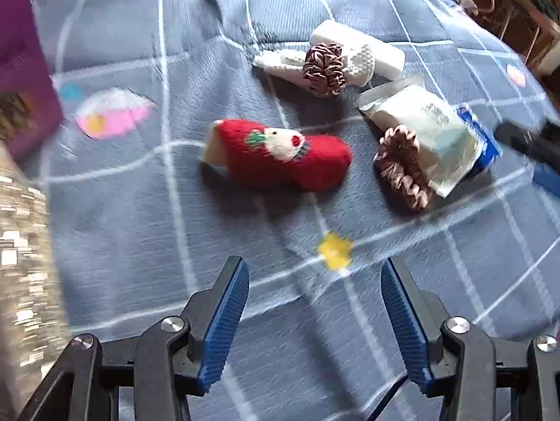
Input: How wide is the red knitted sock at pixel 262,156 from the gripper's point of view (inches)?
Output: Around 1.6 in, I'd say.
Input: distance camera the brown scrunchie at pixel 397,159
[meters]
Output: Looks like 0.260 m.
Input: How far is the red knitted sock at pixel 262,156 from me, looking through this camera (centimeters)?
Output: Around 20.4 cm.
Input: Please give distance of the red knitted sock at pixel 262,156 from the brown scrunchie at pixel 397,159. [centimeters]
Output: Roughly 11.7 cm.
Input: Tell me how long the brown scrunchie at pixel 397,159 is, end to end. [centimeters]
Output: close to 6.9 cm
